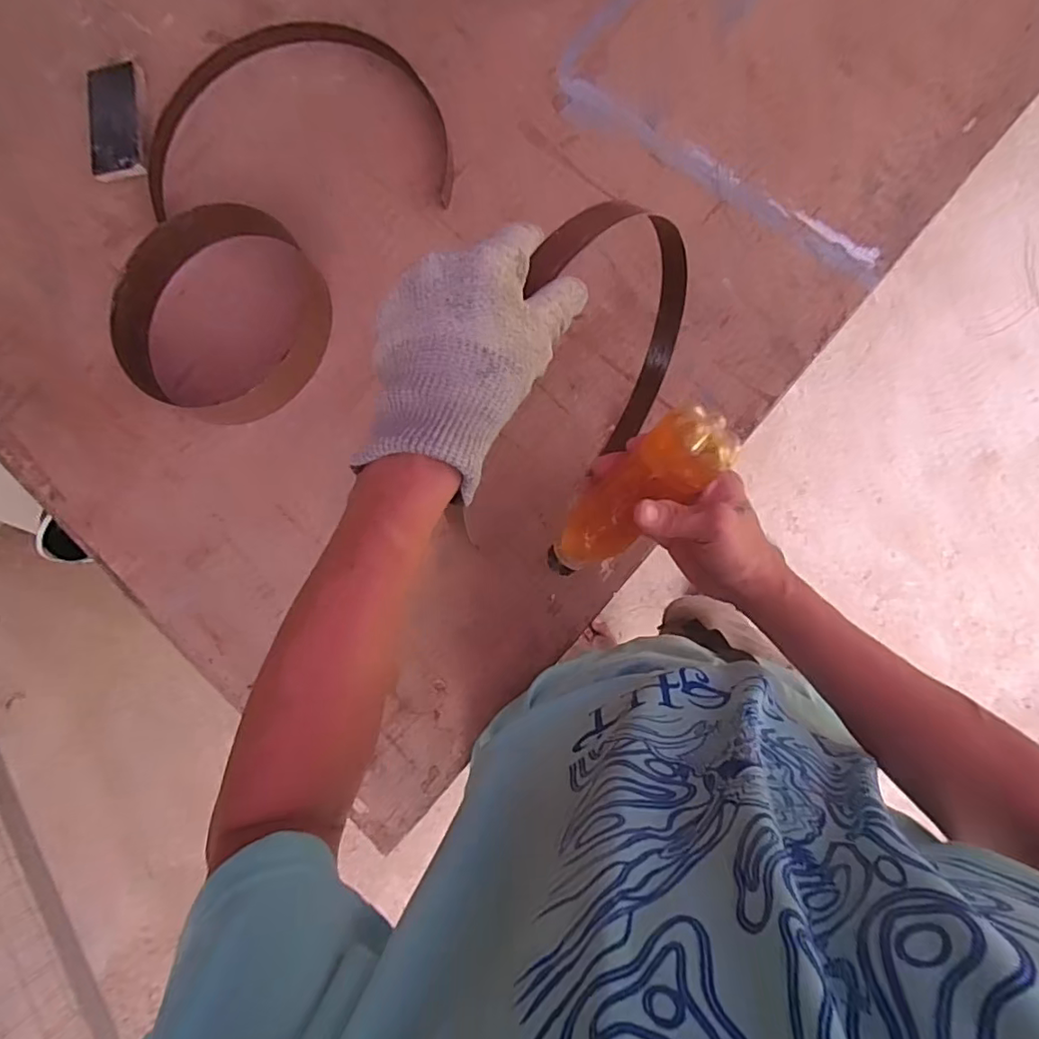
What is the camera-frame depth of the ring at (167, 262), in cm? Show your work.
Edges: (110, 313), (332, 313)
Real size across the view ~ 23.4 cm
Size in pixels = 332 - 110 = 222 px
Focal length ~ 570 px
Distance from the camera = focal length * real size / size in pixels = 570 * 23.4 / 222 = 60.1 cm
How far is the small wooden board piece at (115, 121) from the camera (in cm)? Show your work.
Edges: (111, 63), (117, 180)
Real size across the view ~ 13.8 cm
Size in pixels = sqrt((117 - 111)**2 + (180 - 63)**2) = 117 px
Distance from the camera = focal length * real size / size in pixels = 570 * 13.8 / 117 = 67.2 cm
